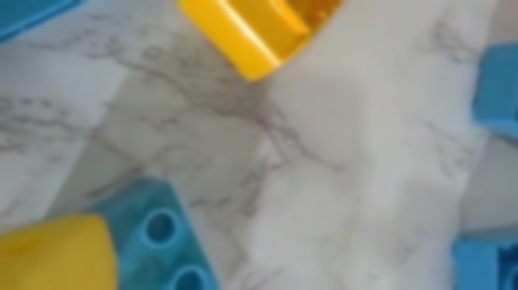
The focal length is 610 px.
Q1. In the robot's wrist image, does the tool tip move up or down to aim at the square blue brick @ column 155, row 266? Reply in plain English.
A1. Shift down.

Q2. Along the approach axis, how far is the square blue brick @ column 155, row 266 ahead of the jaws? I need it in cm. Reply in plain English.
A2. Roughly 3.3 centimetres ahead of the tips.

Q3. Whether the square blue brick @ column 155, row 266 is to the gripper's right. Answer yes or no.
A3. no

